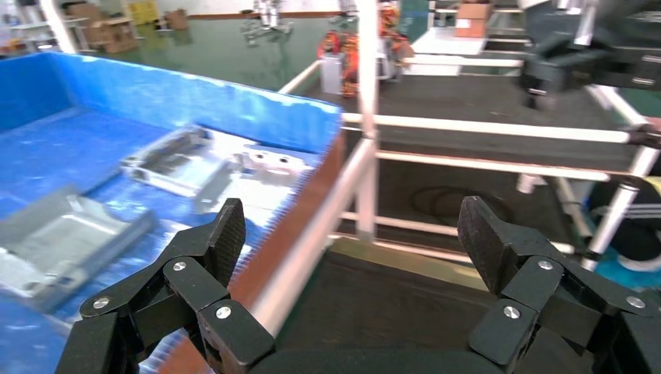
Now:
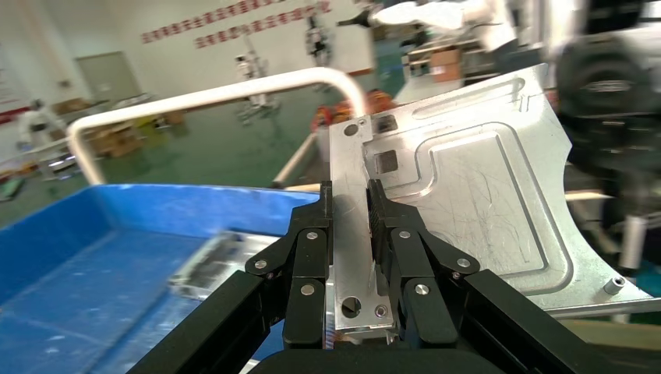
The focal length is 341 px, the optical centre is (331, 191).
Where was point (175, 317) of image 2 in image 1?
[125, 198]
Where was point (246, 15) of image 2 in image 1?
out of view
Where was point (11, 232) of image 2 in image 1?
out of view
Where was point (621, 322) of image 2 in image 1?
hidden
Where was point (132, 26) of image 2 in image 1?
out of view
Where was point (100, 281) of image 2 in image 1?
[49, 152]
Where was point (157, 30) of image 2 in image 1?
out of view
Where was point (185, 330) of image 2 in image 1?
on the gripper
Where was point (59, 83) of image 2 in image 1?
out of view
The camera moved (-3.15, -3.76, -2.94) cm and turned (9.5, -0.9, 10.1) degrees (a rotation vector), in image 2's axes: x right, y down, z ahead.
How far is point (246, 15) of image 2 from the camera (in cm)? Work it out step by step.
Match in image 1: out of view, so can't triangulate
Depth ≈ 455.6 cm
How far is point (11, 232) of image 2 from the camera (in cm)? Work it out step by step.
Match in image 1: out of view, so can't triangulate
Depth ≈ 46.5 cm
